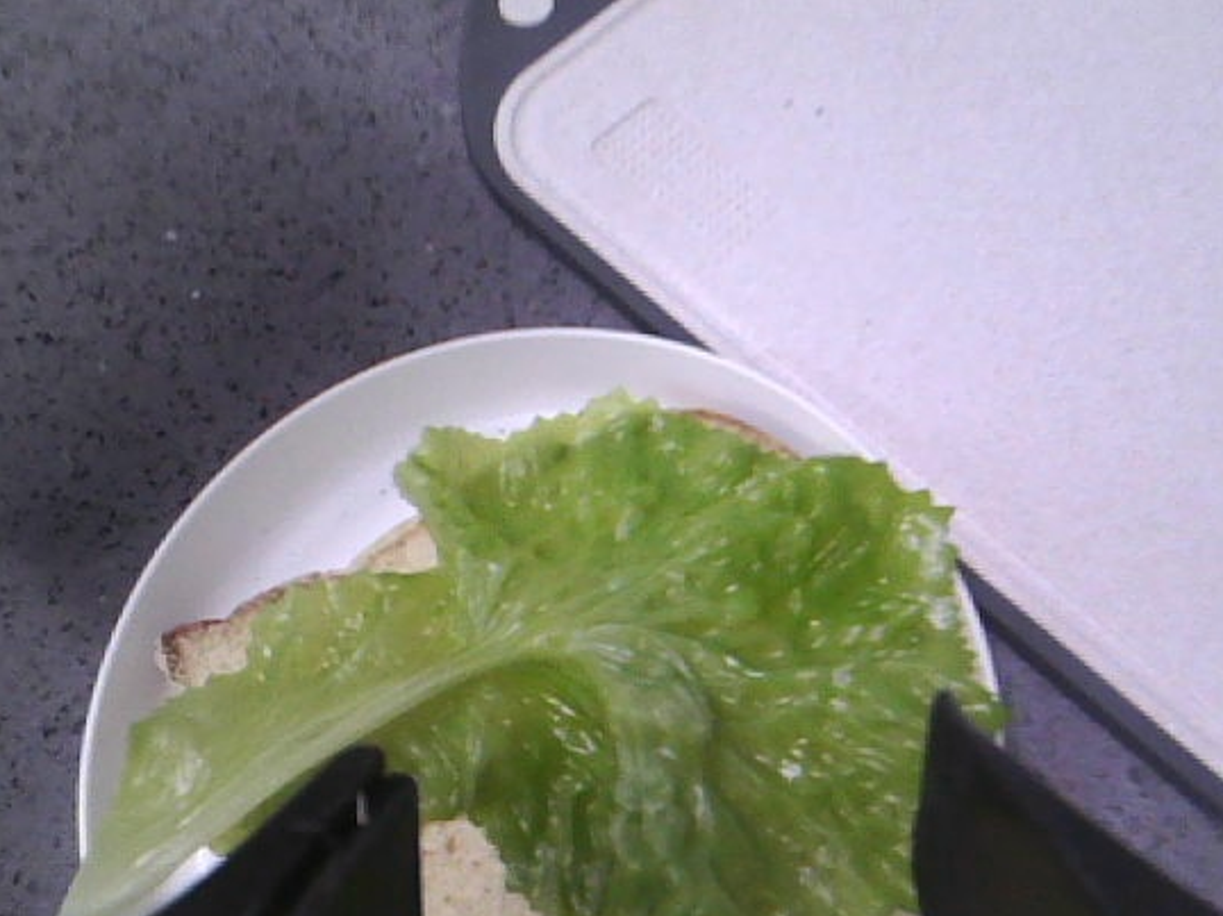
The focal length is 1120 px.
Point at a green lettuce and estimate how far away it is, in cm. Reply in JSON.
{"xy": [676, 648], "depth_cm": 20.7}
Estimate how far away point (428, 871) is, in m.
0.214
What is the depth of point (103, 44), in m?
0.327
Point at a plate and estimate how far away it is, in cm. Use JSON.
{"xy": [308, 496], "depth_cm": 25.7}
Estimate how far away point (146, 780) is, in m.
0.196
